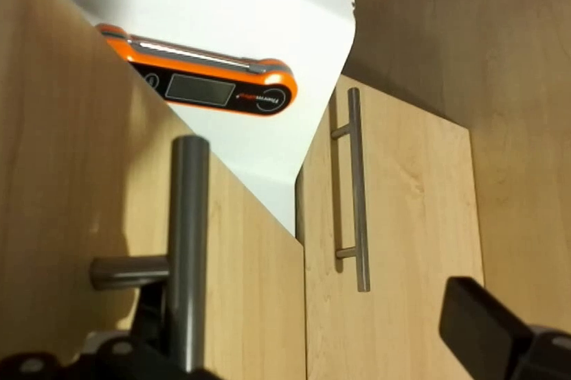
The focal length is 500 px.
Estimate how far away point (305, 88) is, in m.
0.392
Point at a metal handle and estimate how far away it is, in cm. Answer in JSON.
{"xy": [350, 129], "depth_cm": 50.6}
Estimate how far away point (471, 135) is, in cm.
68.5
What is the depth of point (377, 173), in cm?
55.9
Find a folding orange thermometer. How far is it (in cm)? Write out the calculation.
Position in the image: (200, 78)
Opposite edges: (187, 104), (198, 49)
Apparent span = sqrt((198 - 187)^2 + (104 - 49)^2) = 56 px
Actual span: about 3.7 cm
Depth = focal length * actual span / apparent span = 500 * 3.7 / 56 = 33.0 cm
